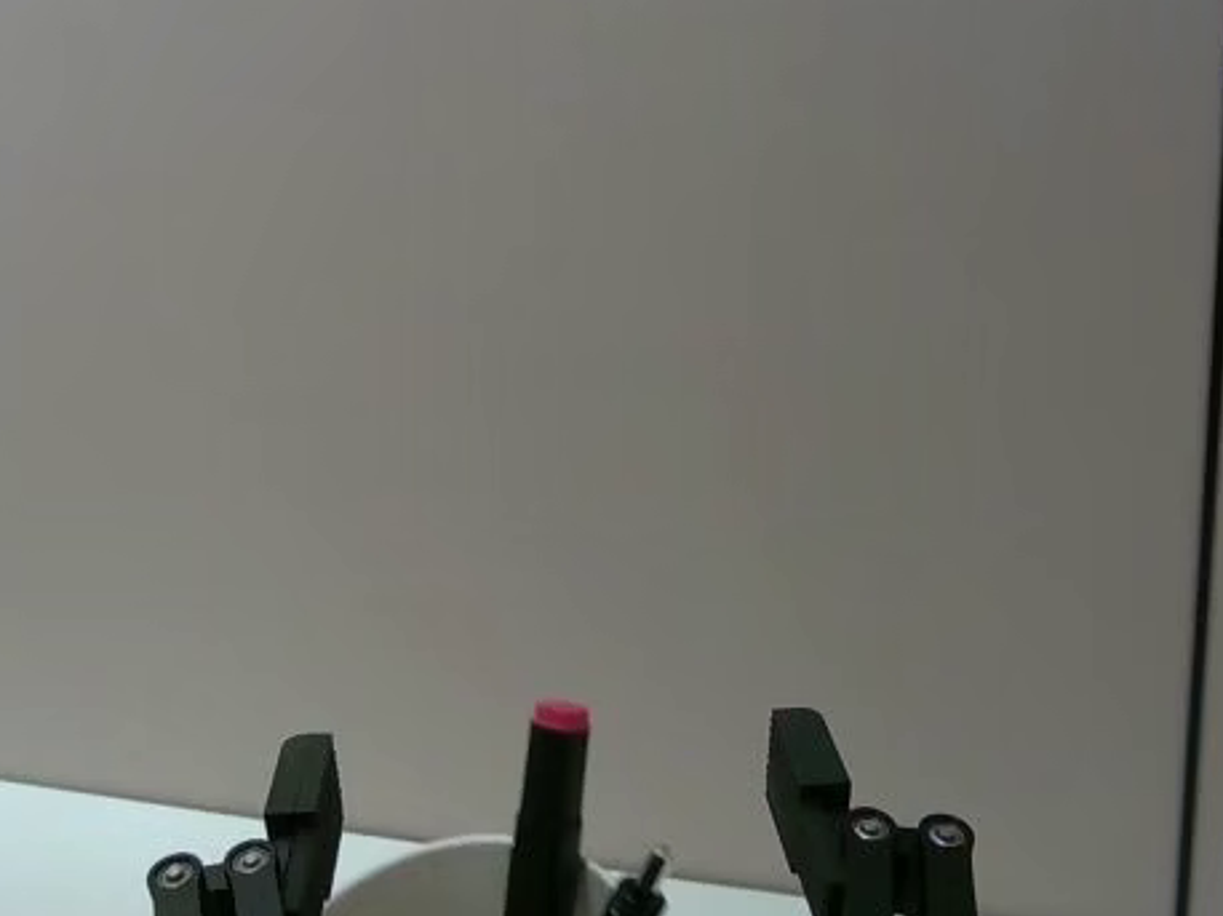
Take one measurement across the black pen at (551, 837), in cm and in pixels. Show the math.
Actual size: about 1.6 cm
Edge pixels: (514, 834), (580, 841)
Size in pixels = sqrt((580 - 514)^2 + (841 - 834)^2) = 66 px
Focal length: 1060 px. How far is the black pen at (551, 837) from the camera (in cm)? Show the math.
Distance = focal length * actual size / size in pixels = 1060 * 1.6 / 66 = 25.7 cm
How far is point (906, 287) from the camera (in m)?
0.313
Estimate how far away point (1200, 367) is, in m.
0.292
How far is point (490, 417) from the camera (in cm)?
38.0
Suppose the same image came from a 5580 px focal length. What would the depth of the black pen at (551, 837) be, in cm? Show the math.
Distance = focal length * actual size / size in pixels = 5580 * 1.6 / 66 = 135.3 cm
